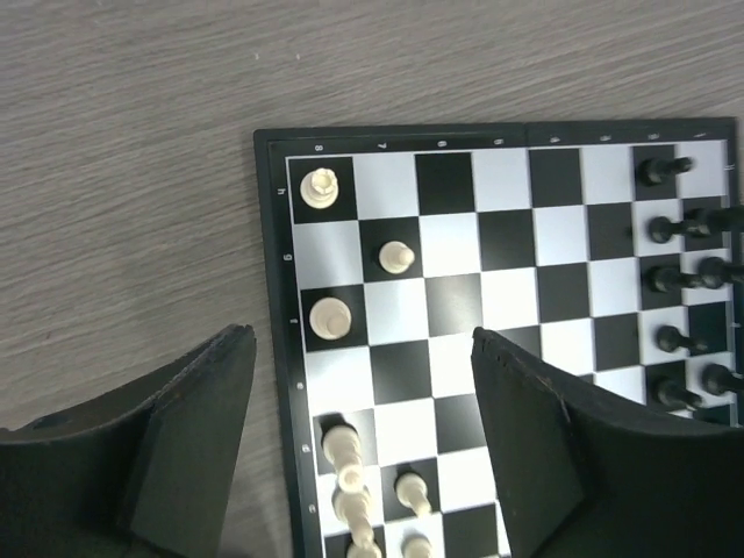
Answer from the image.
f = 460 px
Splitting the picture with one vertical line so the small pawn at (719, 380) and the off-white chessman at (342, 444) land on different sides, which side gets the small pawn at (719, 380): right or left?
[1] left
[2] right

[2] right

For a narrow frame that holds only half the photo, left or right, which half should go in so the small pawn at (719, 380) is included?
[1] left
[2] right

[2] right

